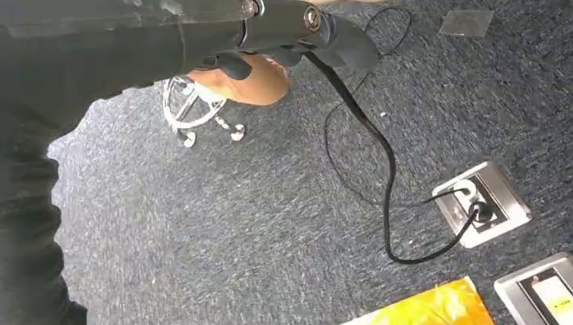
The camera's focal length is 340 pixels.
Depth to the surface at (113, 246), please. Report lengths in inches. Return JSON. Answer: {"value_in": 46.9}
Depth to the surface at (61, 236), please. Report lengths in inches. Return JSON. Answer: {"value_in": 56.1}
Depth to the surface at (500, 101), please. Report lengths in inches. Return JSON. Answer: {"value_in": 24.1}
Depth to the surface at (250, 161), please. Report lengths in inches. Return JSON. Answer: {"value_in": 36.9}
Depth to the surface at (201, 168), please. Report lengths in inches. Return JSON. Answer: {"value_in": 41.4}
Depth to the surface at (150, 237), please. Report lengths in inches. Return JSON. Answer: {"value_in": 43.0}
